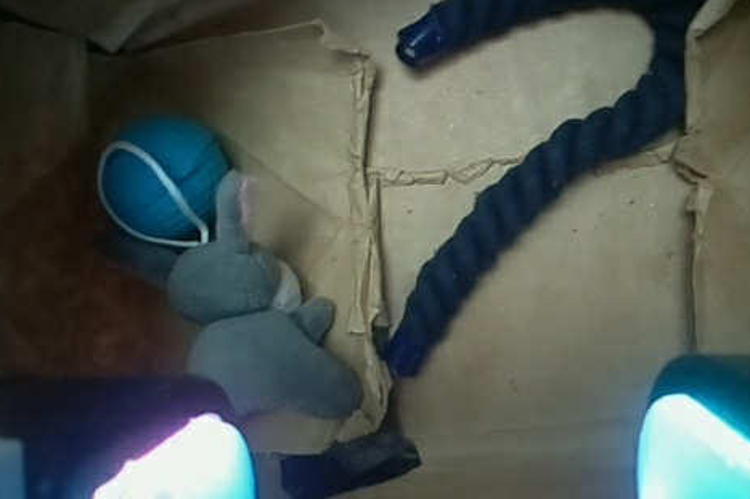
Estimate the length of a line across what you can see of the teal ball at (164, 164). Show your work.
True span: about 3.9 cm
Opposite edges: (145, 234), (178, 117)
Span in the image = sqrt((178 - 145)^2 + (234 - 117)^2) = 122 px
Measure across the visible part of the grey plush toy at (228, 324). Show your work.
True span: about 3.7 cm
Opposite edges: (191, 351), (294, 279)
Span in the image = sqrt((294 - 191)^2 + (351 - 279)^2) = 126 px
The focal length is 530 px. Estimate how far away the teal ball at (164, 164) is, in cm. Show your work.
Depth = focal length * true span / span in the image = 530 * 3.9 / 122 = 16.9 cm
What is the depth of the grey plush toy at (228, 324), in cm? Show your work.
Depth = focal length * true span / span in the image = 530 * 3.7 / 126 = 15.6 cm
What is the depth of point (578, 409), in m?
0.18
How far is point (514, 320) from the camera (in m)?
0.18
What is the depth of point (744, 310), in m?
0.17
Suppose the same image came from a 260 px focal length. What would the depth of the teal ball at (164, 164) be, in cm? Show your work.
Depth = focal length * true span / span in the image = 260 * 3.9 / 122 = 8.3 cm
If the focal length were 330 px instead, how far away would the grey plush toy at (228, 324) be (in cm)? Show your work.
Depth = focal length * true span / span in the image = 330 * 3.7 / 126 = 9.7 cm
